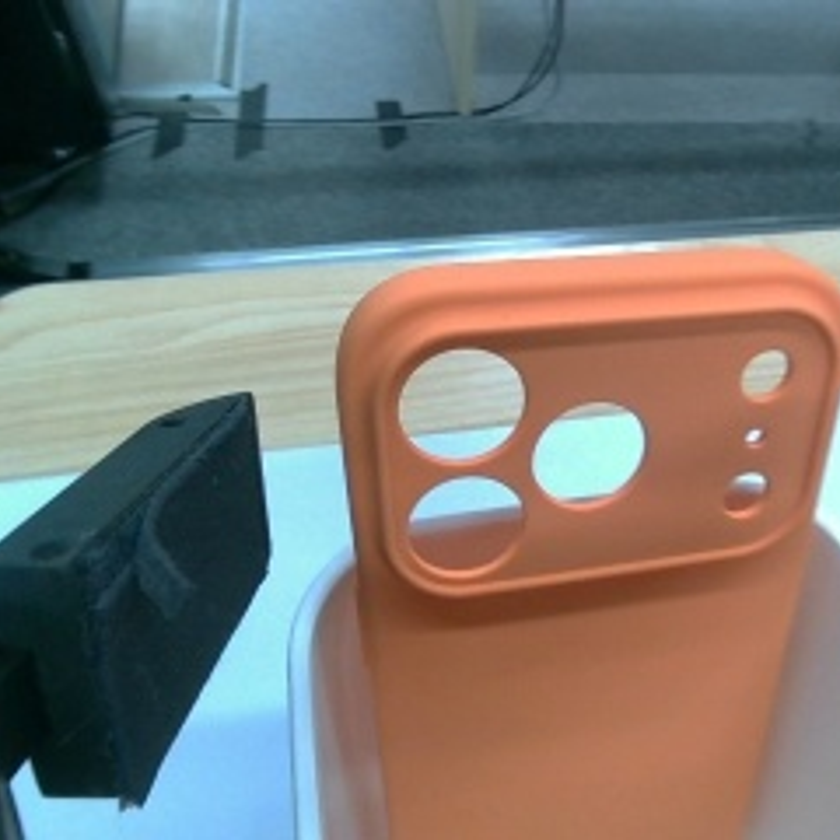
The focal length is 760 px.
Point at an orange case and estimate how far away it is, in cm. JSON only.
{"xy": [572, 663], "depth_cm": 12.9}
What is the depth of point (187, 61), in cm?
156.2
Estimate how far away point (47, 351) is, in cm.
28.0
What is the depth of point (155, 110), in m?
1.441
